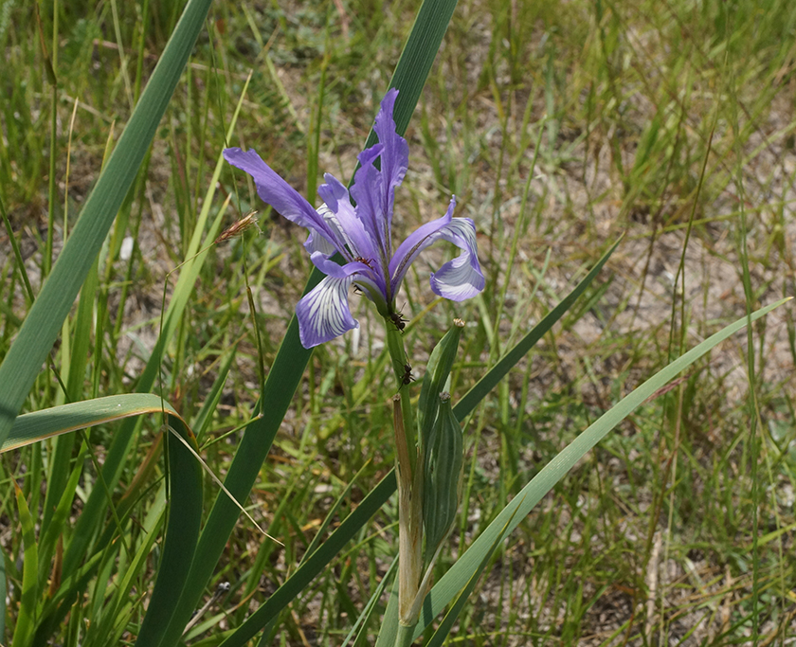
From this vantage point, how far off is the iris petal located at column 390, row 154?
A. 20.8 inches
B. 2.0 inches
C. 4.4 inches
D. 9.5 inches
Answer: D
